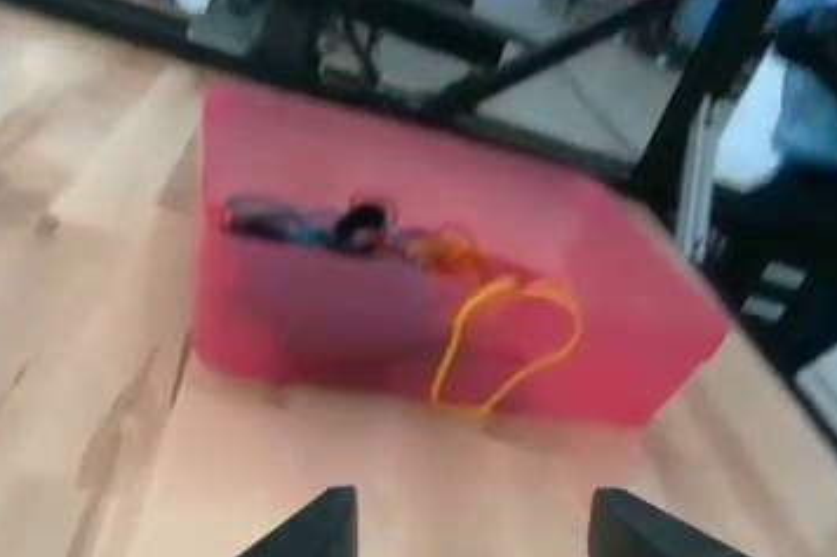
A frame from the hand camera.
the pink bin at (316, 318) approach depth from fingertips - 18 cm
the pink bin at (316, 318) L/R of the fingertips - left
